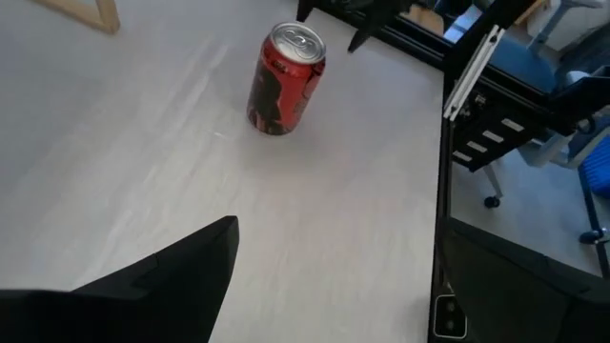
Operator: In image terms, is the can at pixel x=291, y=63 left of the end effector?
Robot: Yes
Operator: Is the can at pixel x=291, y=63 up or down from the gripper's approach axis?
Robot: Up
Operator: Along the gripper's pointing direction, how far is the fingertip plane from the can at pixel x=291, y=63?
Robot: 21.1 centimeters
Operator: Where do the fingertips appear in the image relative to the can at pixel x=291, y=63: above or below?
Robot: Below
